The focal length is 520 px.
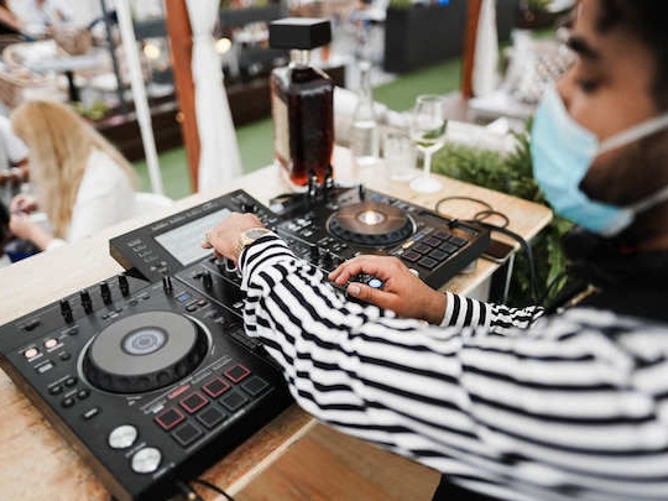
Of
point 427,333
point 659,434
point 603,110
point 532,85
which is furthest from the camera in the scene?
point 532,85

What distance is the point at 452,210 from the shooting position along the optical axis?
129 cm

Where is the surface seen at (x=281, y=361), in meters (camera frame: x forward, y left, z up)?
(0.65, 0.07, -0.14)

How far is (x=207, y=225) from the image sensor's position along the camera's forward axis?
105cm

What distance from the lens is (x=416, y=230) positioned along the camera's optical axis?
1035mm

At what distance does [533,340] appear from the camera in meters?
0.49

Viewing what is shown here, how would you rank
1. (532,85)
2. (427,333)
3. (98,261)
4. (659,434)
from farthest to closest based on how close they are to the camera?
(532,85) → (98,261) → (427,333) → (659,434)

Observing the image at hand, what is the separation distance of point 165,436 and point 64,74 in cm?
527

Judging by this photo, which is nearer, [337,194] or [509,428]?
[509,428]

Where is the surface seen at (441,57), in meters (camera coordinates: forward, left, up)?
(7.14, -1.47, 2.65)

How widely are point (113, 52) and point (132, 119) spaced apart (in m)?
0.49

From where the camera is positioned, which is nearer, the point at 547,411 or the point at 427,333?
the point at 547,411

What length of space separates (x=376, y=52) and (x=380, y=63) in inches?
34.6

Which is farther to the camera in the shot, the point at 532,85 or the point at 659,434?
the point at 532,85

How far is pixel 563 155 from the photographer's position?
585 millimetres

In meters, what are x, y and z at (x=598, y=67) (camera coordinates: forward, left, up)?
(0.46, -0.24, 0.16)

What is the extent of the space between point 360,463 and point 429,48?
641 centimetres

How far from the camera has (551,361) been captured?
45 cm

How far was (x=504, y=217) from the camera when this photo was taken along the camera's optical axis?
1260mm

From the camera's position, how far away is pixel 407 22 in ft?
21.0

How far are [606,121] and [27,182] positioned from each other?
2.50m

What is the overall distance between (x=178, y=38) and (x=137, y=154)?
180cm

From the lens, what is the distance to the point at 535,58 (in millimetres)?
4158
